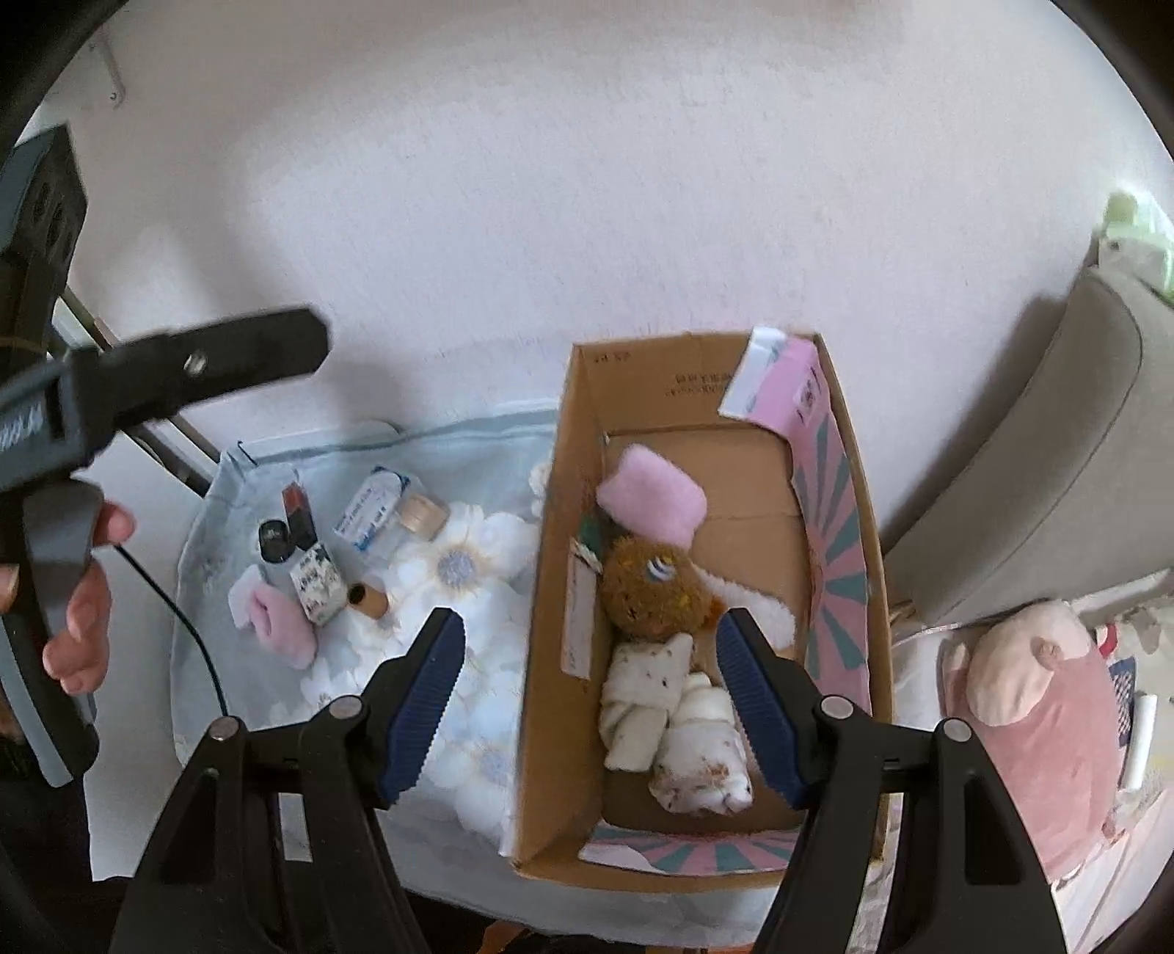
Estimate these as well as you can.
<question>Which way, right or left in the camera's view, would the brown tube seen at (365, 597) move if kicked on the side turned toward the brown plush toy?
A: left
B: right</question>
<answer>A: left</answer>
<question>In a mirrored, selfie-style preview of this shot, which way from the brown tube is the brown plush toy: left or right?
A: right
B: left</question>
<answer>B: left</answer>
